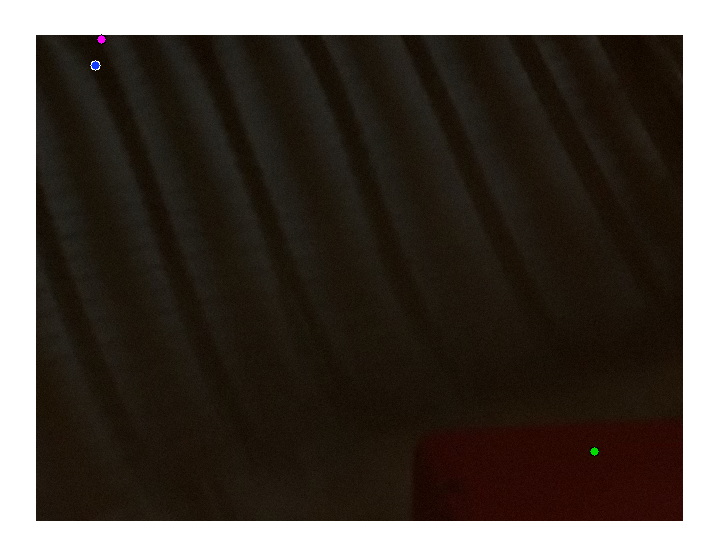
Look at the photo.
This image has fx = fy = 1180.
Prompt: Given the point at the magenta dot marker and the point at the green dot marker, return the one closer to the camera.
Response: The point at the green dot marker.

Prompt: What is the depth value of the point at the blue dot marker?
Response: Approx. 30.6cm.

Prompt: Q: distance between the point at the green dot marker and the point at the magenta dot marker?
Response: Approx. 22.5cm.

